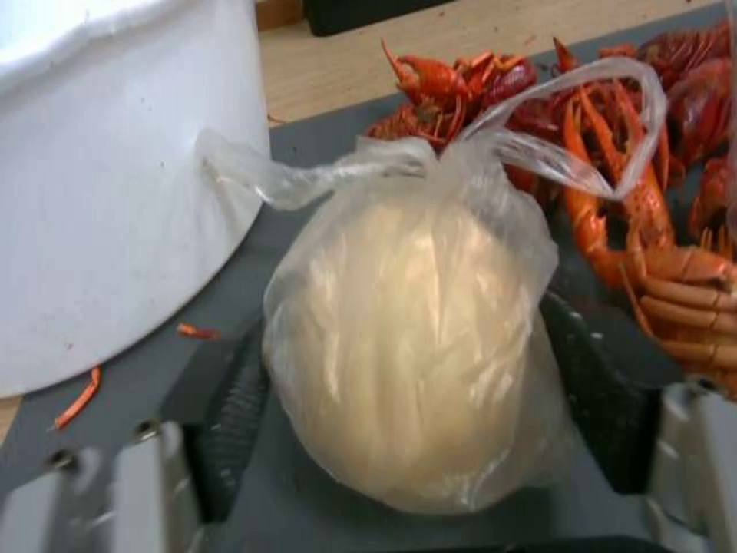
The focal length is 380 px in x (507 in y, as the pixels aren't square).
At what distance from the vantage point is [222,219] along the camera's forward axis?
164 mm

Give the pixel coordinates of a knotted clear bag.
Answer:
[406, 346]

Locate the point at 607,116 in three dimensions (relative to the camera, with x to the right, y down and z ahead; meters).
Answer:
(0.105, -0.054, 0.160)

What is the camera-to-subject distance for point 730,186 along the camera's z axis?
11.4cm

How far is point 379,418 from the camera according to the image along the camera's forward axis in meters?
0.086

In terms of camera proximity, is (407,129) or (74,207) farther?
(407,129)

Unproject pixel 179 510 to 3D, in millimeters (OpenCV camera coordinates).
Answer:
(-39, 36, 78)

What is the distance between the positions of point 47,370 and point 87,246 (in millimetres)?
49

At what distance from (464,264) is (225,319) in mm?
112

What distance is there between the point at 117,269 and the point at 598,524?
16.4 centimetres

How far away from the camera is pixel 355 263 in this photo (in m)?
0.094

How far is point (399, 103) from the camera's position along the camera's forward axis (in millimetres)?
250

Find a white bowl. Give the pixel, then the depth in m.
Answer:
[100,191], 0.116 m

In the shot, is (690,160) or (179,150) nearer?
(179,150)

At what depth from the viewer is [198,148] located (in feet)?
0.452

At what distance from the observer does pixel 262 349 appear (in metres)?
0.112

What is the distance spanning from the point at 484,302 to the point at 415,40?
0.280 metres

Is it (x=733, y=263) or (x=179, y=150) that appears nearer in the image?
(x=733, y=263)

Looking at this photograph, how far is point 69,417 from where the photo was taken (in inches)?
5.67
